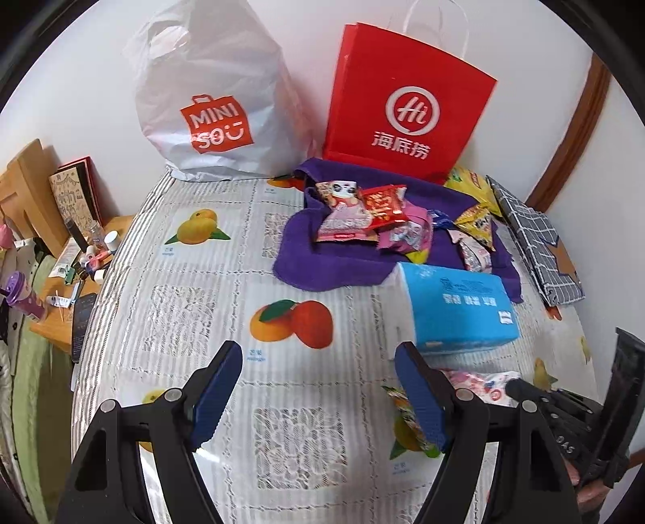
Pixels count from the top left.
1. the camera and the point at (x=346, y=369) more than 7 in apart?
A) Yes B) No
A
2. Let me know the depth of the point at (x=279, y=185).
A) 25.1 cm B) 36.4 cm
B
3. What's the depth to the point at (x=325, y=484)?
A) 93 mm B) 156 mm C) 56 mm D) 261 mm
B
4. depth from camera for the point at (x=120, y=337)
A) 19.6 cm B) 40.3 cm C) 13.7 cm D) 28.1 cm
A
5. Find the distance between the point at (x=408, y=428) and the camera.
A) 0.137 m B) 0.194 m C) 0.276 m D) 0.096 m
B
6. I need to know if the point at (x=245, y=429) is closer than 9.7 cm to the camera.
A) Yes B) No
B
